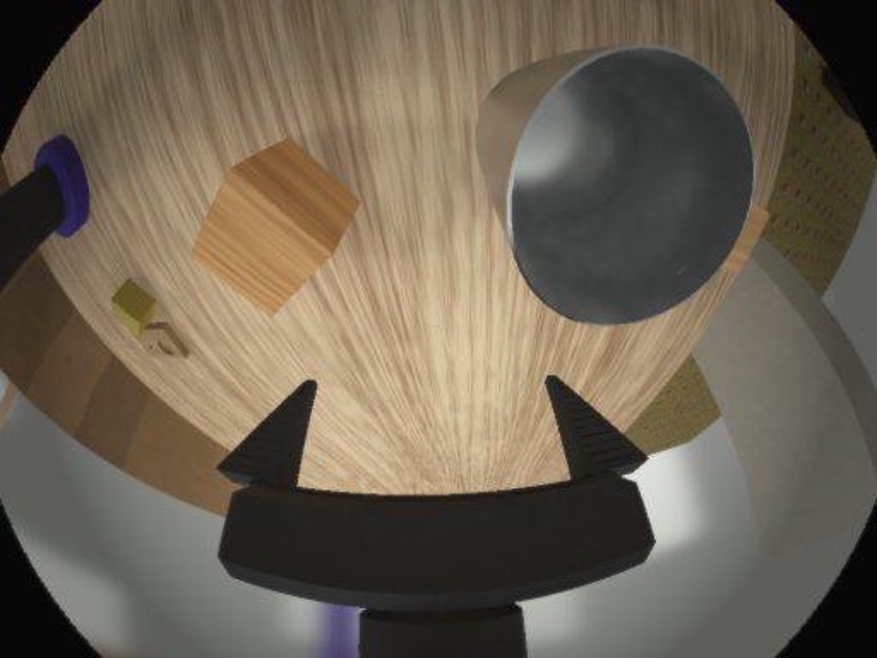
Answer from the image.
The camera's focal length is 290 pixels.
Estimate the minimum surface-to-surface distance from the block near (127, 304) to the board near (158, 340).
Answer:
Approximately 1.0 cm.
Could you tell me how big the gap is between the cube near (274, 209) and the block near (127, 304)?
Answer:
Approximately 15.1 cm.
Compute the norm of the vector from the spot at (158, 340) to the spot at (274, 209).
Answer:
Approximately 25.4 cm.
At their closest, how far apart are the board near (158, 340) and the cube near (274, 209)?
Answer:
Approximately 17.0 cm.
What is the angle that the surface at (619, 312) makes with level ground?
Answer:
Approximately 90 degrees.
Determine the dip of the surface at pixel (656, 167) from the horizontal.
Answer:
Approximately 87 degrees.
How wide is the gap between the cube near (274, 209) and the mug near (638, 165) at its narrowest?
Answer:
Approximately 5.8 cm.
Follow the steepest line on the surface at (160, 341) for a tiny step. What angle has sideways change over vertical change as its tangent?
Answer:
Approximately 83 degrees.
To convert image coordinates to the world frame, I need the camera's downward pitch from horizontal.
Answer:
Approximately 43 degrees.
